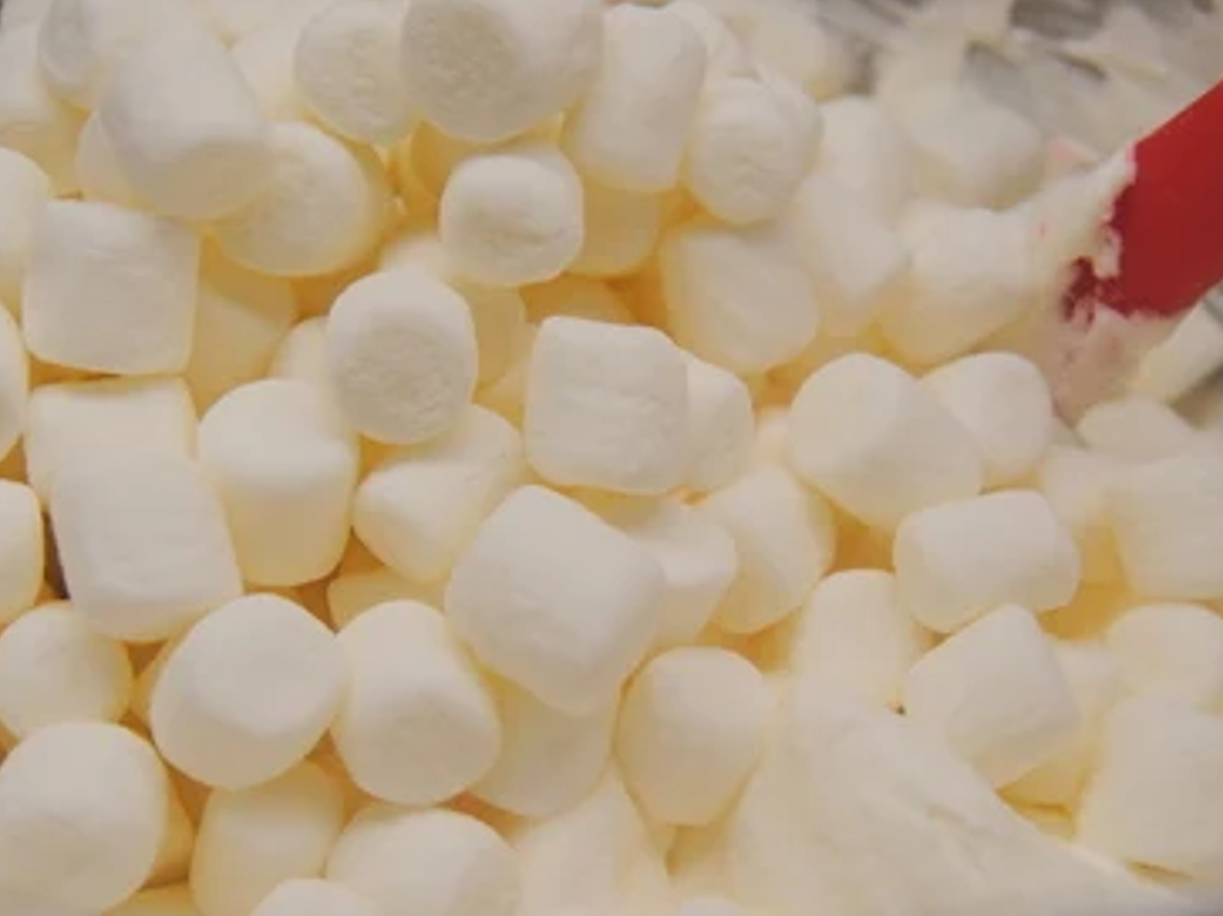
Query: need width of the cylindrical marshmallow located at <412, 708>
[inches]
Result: 0.4 inches
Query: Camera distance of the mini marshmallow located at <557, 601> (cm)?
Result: 22.3 centimetres
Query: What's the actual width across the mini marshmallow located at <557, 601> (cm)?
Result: 1.3 centimetres
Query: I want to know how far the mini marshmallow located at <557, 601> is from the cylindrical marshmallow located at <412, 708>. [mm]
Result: 12 millimetres
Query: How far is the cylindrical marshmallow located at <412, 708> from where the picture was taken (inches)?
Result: 8.8 inches
